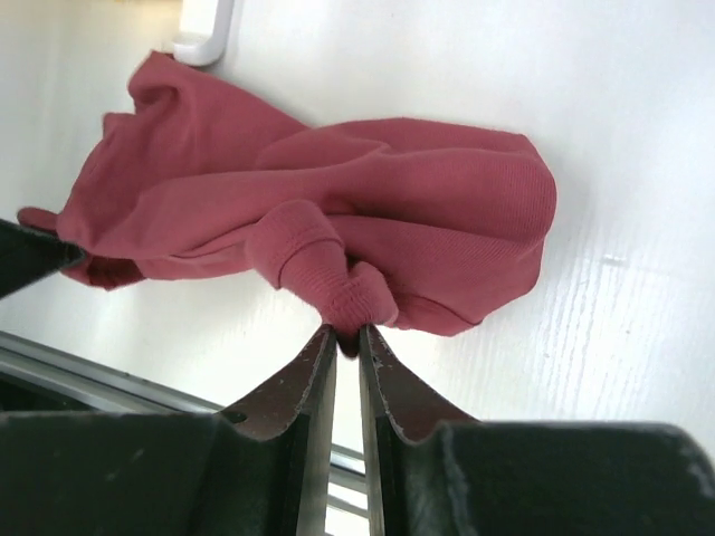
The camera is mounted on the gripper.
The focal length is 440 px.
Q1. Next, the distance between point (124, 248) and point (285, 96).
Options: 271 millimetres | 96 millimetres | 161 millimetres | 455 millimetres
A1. 161 millimetres

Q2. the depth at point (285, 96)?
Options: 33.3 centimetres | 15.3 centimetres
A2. 33.3 centimetres

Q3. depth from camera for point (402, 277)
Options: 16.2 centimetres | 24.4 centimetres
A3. 24.4 centimetres

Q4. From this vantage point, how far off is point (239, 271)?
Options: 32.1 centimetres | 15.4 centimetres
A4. 32.1 centimetres

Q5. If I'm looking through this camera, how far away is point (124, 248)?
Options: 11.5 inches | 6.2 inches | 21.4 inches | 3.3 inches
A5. 11.5 inches

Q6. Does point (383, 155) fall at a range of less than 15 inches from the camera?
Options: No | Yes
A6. Yes

